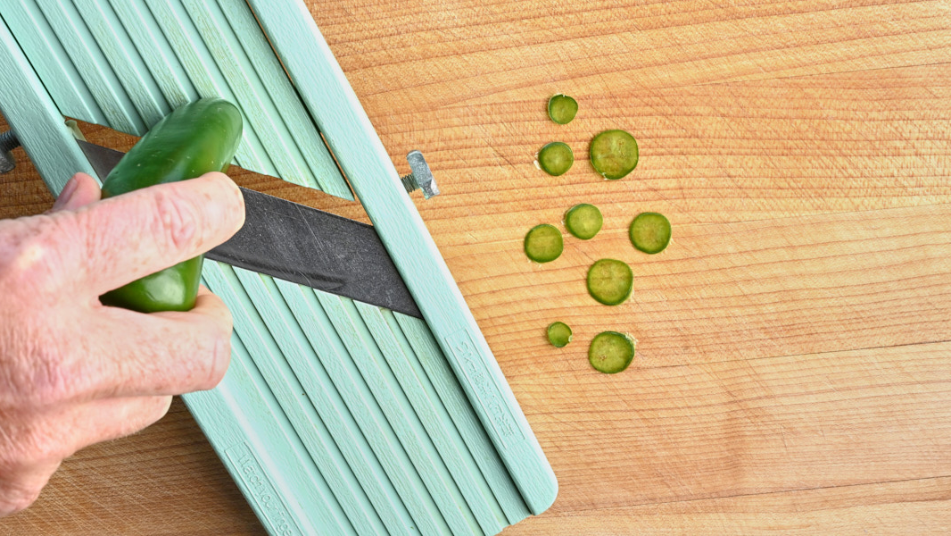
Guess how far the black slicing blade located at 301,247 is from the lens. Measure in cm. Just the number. 28.1
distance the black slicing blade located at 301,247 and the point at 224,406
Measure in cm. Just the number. 5.2
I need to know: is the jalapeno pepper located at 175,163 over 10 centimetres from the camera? yep
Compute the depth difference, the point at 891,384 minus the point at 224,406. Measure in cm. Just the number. 6.1
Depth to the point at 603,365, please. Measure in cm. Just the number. 33.8
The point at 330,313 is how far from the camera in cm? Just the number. 28.4
